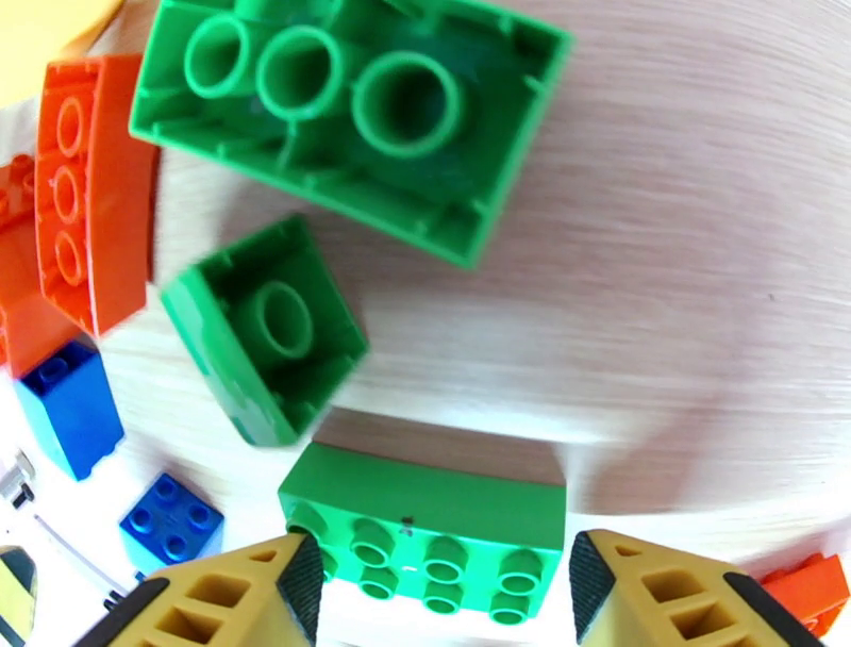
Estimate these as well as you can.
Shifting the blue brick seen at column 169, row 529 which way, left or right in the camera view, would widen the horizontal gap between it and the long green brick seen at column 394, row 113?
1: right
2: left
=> 2: left
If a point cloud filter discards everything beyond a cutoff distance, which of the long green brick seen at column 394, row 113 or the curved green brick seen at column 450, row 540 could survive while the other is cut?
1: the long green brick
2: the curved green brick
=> 1: the long green brick
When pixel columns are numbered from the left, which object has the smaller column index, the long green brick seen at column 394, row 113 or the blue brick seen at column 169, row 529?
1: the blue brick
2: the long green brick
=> 1: the blue brick
